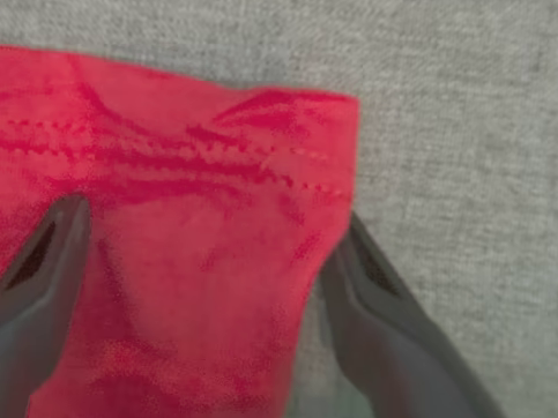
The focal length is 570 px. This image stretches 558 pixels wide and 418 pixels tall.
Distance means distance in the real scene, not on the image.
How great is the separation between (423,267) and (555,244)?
26 millimetres

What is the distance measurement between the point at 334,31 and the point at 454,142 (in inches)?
1.31

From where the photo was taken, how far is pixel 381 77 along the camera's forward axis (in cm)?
12.0

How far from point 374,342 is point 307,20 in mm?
68

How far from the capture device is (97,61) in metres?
0.111

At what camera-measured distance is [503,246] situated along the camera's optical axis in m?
0.124

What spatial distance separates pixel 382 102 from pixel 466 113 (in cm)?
1.7

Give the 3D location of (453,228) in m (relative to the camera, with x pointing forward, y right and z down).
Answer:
(0.123, 0.034, 0.004)

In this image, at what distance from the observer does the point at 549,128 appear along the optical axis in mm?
124

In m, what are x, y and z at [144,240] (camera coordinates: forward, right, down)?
(0.105, -0.025, 0.006)

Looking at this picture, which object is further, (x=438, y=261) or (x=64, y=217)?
(x=438, y=261)

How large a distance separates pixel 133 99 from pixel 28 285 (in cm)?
4.5

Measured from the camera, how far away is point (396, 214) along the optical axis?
0.121 m

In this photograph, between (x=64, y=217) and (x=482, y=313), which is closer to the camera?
(x=64, y=217)

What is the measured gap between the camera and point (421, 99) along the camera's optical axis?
121mm

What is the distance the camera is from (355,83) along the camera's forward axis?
12.0cm

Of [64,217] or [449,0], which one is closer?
[64,217]

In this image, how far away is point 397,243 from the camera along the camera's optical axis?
0.399 ft

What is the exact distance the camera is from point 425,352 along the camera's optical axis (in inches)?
3.09

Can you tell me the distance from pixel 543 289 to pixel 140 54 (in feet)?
0.310

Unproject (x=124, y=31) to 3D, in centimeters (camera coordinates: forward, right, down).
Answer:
(11.5, -3.3, -3.8)
